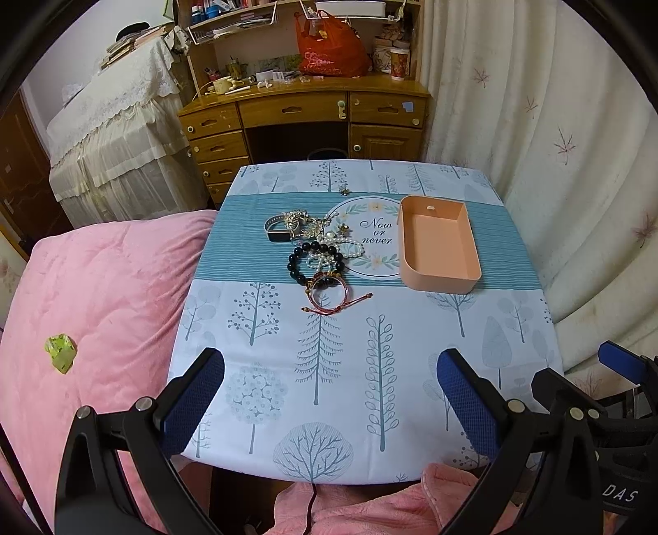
Going straight from the surface at <460, 294> to the surface at <401, 447> covers 25.0 centimeters.
The depth of the surface at <437, 154> minus the depth of the surface at <401, 447> comes out to 58.2 centimeters.
The estimated depth of the surface at <383, 275> from the camera is 40.1 centimeters.
Seen from the camera, the surface at <454, 330> lies at a depth of 34.0 centimeters.
Seen from the camera, the surface at <235, 375> lies at a depth of 32.6 centimeters.
The estimated depth of the surface at <332, 401> from the camera is 30.3 centimeters.
From where the picture was taken, the surface at <460, 294> is about 37.1 centimeters away.
